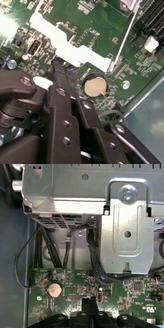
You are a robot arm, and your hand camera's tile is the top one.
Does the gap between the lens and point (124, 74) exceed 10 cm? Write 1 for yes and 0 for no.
1

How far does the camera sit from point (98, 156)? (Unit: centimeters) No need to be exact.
9 cm from the camera.

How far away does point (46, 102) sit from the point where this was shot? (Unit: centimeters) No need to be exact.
It's roughly 11 cm from the lens.

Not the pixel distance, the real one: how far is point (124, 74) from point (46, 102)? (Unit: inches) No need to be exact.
Looks like 5 in.

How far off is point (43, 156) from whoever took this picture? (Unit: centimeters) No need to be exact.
Approximately 7 cm.

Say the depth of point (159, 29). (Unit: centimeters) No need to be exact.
Somewhere near 19 cm.

